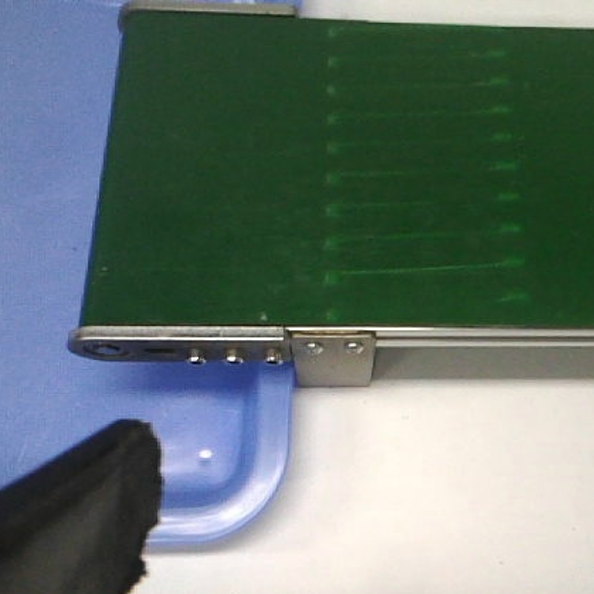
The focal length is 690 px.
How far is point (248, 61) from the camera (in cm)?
30.8
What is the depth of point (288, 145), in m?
0.295
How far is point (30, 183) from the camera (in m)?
0.350
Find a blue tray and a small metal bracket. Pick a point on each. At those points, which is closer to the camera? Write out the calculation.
Blue tray: pixel (17, 241), depth ≈ 33.9 cm
Small metal bracket: pixel (332, 359), depth ≈ 28.9 cm
Compare the depths: 28.9 < 33.9
Closer to the camera: small metal bracket
